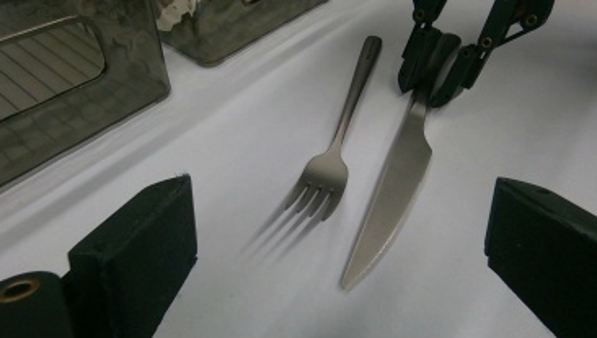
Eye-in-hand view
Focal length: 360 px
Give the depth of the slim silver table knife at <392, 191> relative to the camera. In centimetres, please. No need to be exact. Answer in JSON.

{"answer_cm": 18}

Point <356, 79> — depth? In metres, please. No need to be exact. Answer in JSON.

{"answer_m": 0.24}

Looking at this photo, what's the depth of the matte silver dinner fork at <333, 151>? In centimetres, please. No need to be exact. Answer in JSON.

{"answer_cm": 20}

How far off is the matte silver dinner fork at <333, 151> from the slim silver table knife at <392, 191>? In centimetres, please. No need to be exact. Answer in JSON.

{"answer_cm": 4}

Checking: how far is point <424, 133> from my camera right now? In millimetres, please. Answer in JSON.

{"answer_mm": 214}

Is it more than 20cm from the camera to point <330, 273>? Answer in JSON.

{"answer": false}

